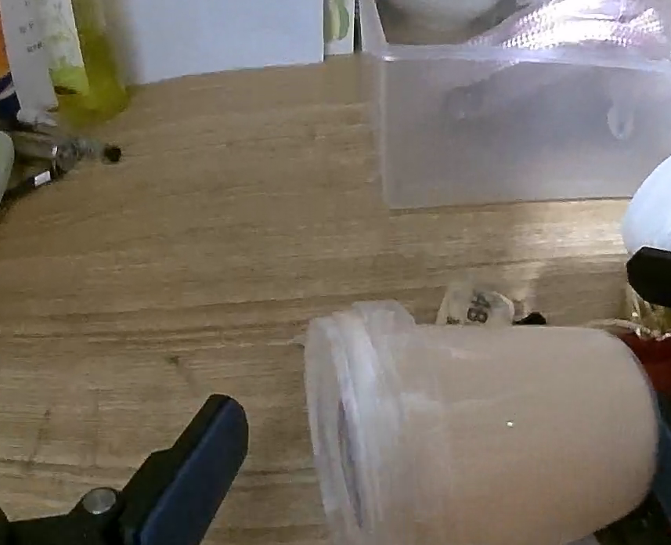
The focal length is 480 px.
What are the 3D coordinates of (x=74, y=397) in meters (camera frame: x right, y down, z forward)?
(-0.094, 0.043, 0.148)

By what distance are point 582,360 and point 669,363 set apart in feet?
0.205

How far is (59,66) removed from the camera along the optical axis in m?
0.221

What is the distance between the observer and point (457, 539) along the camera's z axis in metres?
0.070

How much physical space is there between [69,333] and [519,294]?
0.171m

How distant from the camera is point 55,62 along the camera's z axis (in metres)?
0.219

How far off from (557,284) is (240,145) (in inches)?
6.25

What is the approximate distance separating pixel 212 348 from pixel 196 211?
0.225 feet

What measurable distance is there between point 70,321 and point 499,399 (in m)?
0.160

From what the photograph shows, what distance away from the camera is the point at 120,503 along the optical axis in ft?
0.244

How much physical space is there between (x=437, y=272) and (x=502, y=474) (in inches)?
4.23

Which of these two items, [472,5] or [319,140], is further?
[472,5]

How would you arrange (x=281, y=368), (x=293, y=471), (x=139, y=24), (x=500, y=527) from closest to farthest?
(x=500, y=527)
(x=293, y=471)
(x=281, y=368)
(x=139, y=24)

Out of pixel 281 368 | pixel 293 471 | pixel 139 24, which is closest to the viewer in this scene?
pixel 293 471

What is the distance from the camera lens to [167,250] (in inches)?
7.36

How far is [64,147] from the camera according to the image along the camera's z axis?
0.225 meters

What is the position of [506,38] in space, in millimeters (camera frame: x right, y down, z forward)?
(59, -87, 154)

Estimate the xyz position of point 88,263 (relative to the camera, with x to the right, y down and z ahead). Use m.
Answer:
(-0.106, -0.003, 0.186)

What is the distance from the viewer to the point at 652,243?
0.136 m

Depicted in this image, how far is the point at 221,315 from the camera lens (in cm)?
16.7

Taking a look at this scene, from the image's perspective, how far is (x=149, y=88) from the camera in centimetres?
27.4

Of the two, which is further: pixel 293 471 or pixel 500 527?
pixel 293 471

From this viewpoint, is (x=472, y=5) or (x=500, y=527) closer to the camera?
(x=500, y=527)
